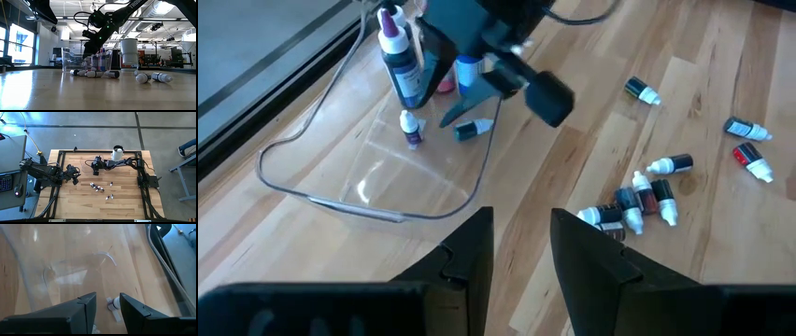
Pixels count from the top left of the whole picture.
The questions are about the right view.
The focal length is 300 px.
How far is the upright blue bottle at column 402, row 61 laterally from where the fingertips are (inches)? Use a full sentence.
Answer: With respect to the gripper tips, the lateral displacement of the upright blue bottle at column 402, row 61 is 4.4in to the left.
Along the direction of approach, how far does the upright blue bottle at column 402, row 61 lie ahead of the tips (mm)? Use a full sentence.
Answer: The axial distance from the jaws to the upright blue bottle at column 402, row 61 is 239mm.
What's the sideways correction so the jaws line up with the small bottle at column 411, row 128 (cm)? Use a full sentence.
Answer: The lateral move that lines the hand up with the small bottle at column 411, row 128 is 10.7cm to the left.
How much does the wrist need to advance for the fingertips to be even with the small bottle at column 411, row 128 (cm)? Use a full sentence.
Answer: For the fingertips to be even with the small bottle at column 411, row 128, the arm must advance 23.1cm.
